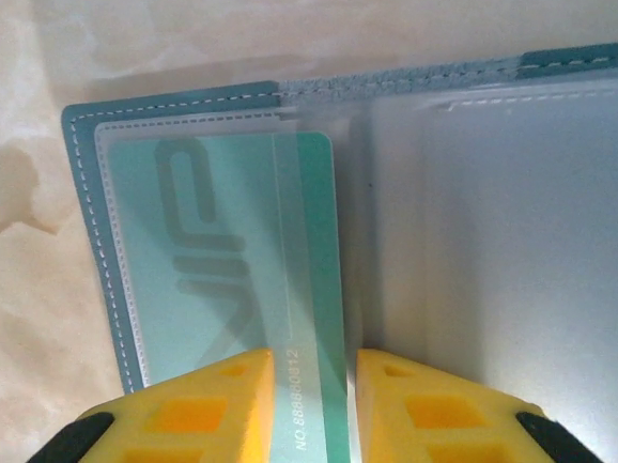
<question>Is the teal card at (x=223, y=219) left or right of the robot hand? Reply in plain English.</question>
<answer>Relative to the gripper, the teal card at (x=223, y=219) is on the left.</answer>
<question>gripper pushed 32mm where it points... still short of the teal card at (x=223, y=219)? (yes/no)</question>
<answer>No</answer>
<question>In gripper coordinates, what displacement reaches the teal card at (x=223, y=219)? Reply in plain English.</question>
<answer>In the gripper's own frame, the offset from the fingertips to the teal card at (x=223, y=219) is 20mm to the left, 31mm up and 13mm forward.</answer>
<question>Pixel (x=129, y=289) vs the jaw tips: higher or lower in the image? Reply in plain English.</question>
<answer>In the image, pixel (x=129, y=289) appears higher than the jaw tips.</answer>
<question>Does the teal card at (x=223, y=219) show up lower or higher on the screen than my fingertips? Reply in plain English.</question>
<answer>In the photo, the teal card at (x=223, y=219) appears higher than the fingertips.</answer>
